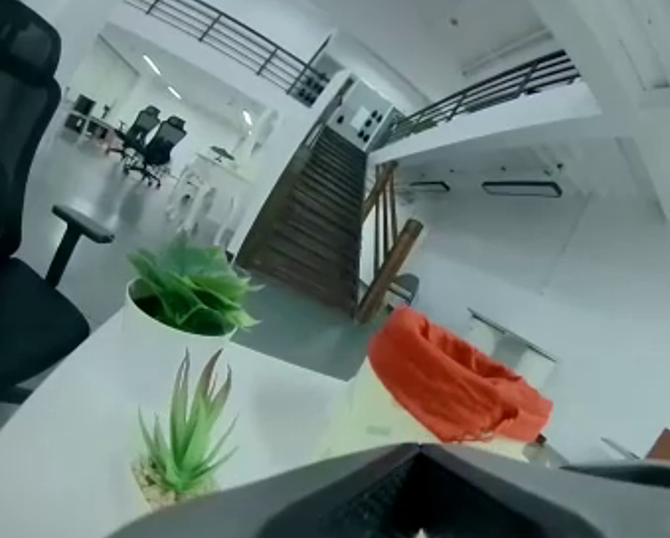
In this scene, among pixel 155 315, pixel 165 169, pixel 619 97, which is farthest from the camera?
pixel 165 169

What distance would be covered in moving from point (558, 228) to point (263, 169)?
9.796 ft

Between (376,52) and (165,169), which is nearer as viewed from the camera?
(165,169)

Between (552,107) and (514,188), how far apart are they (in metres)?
1.059

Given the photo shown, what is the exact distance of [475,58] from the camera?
421.3cm

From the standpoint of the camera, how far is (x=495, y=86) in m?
2.961

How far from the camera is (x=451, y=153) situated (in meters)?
3.264

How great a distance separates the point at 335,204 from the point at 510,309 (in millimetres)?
2644

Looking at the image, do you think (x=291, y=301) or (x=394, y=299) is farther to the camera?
(x=394, y=299)

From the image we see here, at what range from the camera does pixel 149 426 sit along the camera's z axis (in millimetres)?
238

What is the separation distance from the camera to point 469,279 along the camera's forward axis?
337.8cm

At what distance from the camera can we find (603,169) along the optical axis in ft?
6.405

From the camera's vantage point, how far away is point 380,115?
5642 mm

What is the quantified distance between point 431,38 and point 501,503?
6254mm

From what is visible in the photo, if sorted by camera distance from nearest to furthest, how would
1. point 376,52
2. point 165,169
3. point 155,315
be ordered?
point 155,315 → point 165,169 → point 376,52

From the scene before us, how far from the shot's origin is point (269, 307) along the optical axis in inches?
92.81

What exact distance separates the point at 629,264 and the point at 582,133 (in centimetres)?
123.0

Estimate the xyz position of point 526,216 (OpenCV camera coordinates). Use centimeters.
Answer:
(218.8, -66.4, 298.3)

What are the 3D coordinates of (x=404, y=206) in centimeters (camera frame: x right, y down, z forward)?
(120.9, -114.0, 523.5)

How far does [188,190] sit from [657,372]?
4.352 metres

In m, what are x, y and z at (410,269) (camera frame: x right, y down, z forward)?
(1.153, 0.007, 4.526)

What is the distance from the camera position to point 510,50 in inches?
136.94
